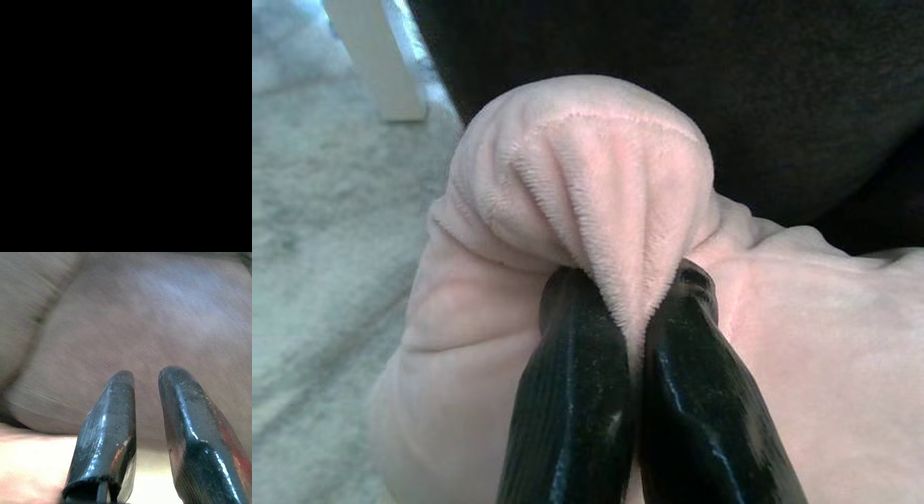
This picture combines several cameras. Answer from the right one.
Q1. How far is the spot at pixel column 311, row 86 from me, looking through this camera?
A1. ~49.8 centimeters

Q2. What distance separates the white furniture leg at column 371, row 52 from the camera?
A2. ~40.5 centimeters

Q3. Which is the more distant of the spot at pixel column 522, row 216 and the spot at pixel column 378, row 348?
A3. the spot at pixel column 378, row 348

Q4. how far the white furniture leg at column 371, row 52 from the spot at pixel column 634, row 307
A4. ~44.6 centimeters

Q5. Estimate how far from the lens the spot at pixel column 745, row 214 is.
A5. ~15.0 centimeters

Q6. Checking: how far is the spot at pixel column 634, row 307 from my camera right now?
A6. ~6.7 centimeters

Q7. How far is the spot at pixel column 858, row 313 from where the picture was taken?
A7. ~11.7 centimeters

